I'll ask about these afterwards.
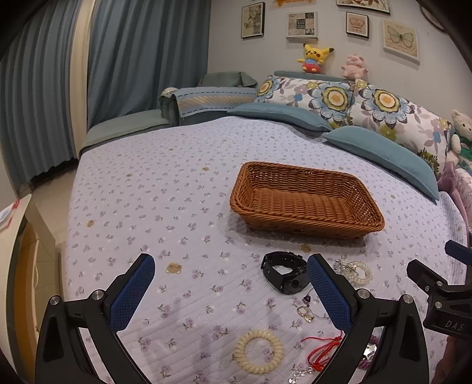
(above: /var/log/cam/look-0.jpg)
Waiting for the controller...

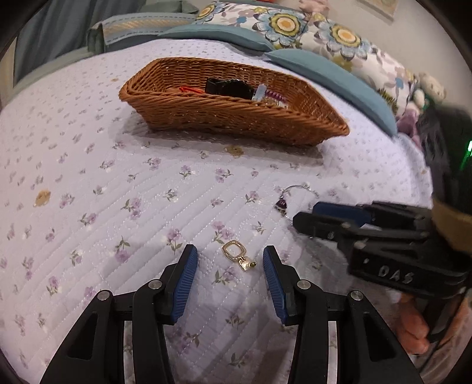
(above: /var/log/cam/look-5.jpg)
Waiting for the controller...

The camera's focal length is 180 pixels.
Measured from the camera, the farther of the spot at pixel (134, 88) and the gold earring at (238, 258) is the spot at pixel (134, 88).
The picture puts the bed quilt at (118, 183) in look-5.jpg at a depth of 14cm.
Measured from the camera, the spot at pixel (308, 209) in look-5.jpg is 17cm away.
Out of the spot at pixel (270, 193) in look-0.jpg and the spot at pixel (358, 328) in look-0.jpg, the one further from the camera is the spot at pixel (270, 193) in look-0.jpg.
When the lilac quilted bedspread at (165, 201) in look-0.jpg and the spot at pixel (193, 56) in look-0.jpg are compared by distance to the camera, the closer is the lilac quilted bedspread at (165, 201) in look-0.jpg.
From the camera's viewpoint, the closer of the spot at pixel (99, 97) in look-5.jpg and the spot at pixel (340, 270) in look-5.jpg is the spot at pixel (340, 270) in look-5.jpg.
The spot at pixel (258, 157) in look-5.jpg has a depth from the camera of 20cm.
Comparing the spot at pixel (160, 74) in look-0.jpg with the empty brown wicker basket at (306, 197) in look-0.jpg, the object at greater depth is the spot at pixel (160, 74) in look-0.jpg.
